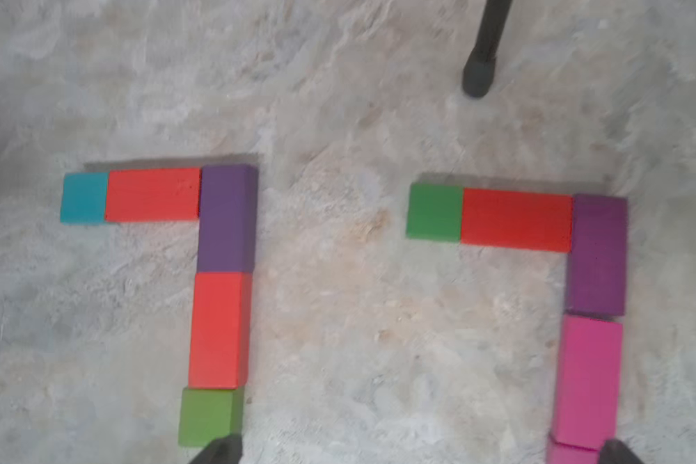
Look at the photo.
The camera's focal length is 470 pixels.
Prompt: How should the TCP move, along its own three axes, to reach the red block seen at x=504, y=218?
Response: Right by 4.8 cm, down by 4.2 cm and forward by 16.3 cm.

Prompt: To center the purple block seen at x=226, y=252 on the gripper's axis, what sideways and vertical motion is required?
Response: Left by 11.3 cm and down by 6.7 cm.

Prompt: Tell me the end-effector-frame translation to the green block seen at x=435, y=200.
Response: Right by 0.9 cm, down by 3.7 cm and forward by 17.2 cm.

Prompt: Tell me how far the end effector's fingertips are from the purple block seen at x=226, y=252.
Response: 21.3 cm.

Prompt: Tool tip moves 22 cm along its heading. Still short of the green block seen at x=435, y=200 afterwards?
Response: Nope.

